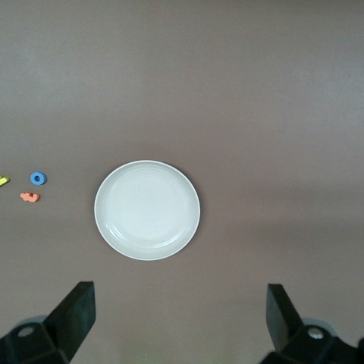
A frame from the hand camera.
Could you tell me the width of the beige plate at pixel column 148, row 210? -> approximately 20.0 centimetres
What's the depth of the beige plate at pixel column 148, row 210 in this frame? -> approximately 57.4 centimetres
